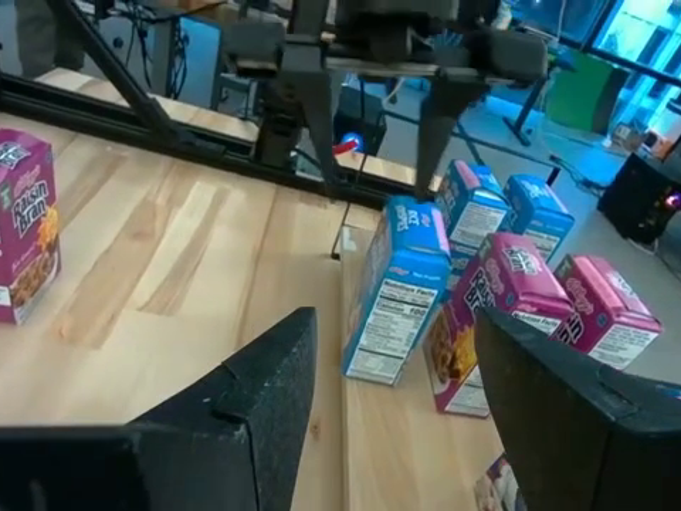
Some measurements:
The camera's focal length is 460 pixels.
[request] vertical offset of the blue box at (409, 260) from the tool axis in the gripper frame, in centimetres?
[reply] Down by 4.9 cm
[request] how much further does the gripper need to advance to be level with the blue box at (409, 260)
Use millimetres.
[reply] Approx. 167 mm
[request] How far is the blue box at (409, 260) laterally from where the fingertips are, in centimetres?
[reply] Right by 1.7 cm
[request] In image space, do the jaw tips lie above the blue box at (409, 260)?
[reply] No
